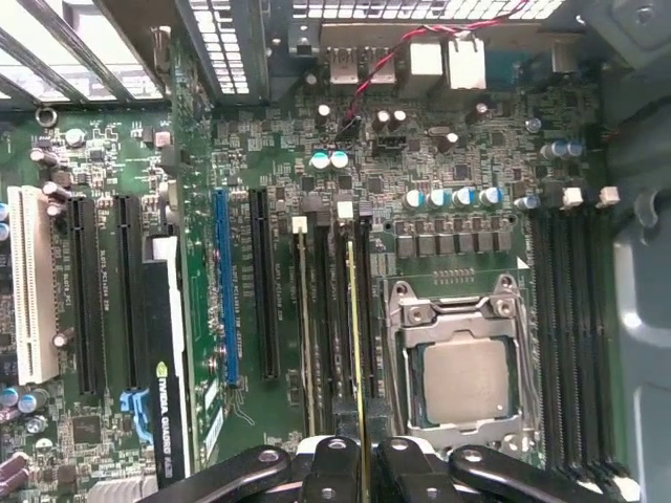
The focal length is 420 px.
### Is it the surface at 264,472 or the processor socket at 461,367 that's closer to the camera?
the surface at 264,472

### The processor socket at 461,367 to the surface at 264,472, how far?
0.141 m

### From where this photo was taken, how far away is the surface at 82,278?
0.189 m

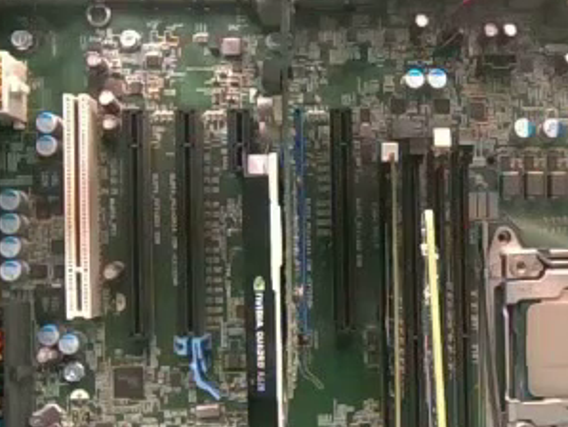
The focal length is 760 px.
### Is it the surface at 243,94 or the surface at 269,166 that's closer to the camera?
the surface at 269,166

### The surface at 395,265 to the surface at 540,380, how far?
0.077 m

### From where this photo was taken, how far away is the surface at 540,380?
0.298 m

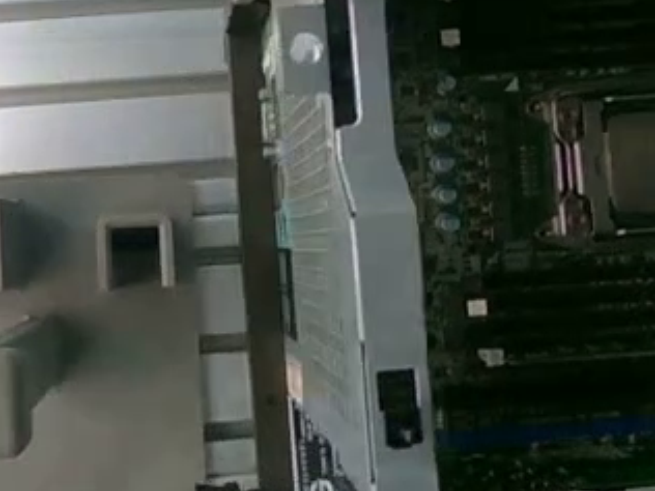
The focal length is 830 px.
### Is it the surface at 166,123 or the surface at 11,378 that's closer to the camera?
the surface at 11,378

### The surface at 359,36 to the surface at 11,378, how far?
0.135 m

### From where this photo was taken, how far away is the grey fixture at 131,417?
0.359 m

